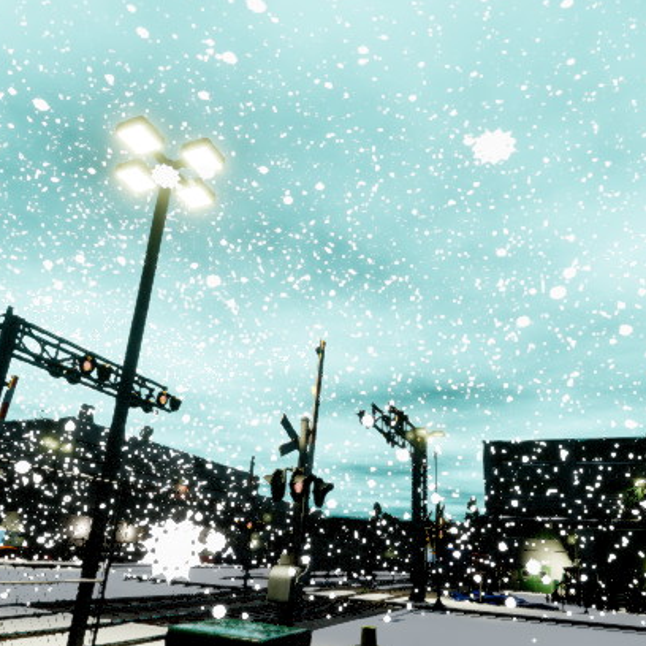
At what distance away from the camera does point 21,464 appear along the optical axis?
3304 millimetres

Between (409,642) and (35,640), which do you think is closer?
(35,640)

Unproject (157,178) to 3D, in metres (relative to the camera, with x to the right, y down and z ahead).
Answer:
(-1.08, -0.91, 3.51)

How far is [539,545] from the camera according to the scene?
47.1 meters

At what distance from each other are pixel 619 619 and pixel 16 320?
28.4 meters

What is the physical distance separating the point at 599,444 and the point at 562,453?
4582 centimetres

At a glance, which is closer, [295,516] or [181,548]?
[181,548]

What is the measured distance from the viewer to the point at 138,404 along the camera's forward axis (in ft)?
72.8

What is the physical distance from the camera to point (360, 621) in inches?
694

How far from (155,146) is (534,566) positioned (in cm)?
1021

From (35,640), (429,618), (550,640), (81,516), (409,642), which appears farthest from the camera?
(81,516)

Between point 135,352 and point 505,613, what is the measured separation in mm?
21241

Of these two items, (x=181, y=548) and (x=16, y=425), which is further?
(x=16, y=425)

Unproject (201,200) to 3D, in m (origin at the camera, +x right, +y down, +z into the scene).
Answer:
(-2.81, -2.71, 12.37)

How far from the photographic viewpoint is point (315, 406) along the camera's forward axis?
42.1ft

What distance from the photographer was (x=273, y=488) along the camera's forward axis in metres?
10.8

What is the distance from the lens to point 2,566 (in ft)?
115

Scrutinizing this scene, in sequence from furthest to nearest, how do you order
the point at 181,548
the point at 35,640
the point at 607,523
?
1. the point at 607,523
2. the point at 35,640
3. the point at 181,548

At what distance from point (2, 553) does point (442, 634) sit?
136 feet

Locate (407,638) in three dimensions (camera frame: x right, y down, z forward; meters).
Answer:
(2.61, 9.75, 14.28)

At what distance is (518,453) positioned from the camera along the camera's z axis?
5177cm

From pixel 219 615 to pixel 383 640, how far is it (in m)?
10.7

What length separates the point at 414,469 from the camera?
28328 mm
